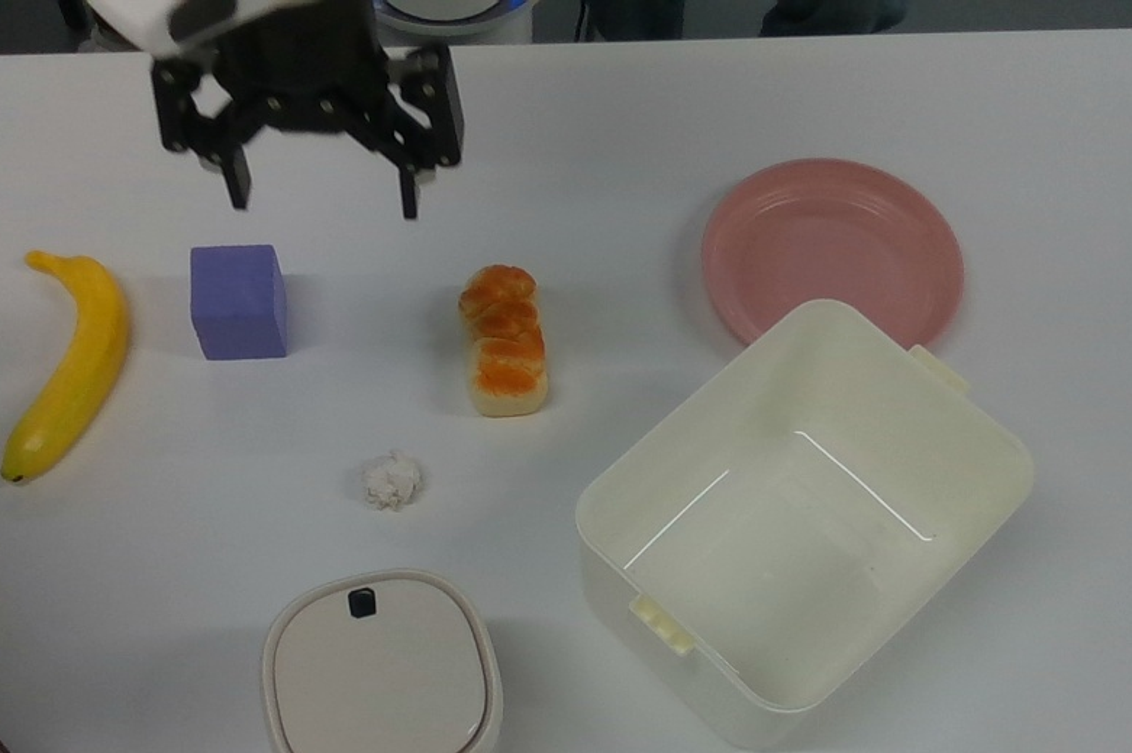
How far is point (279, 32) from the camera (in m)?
0.560
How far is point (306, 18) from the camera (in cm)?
55.5
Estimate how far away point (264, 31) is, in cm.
55.9
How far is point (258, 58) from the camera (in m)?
0.575
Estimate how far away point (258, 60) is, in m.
0.575
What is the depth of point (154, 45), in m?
0.512
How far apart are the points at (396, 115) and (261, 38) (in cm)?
10.7
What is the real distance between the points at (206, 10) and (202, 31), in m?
0.009
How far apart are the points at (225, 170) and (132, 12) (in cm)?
17.3
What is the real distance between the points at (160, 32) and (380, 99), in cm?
14.0
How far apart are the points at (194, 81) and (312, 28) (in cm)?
9.8
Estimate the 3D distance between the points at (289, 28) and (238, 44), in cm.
2.9
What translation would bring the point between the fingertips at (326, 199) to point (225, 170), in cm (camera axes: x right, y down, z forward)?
-4.7, -0.7, -3.4
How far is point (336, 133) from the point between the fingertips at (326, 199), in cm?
6.6
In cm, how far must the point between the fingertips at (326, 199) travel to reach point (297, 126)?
6.8
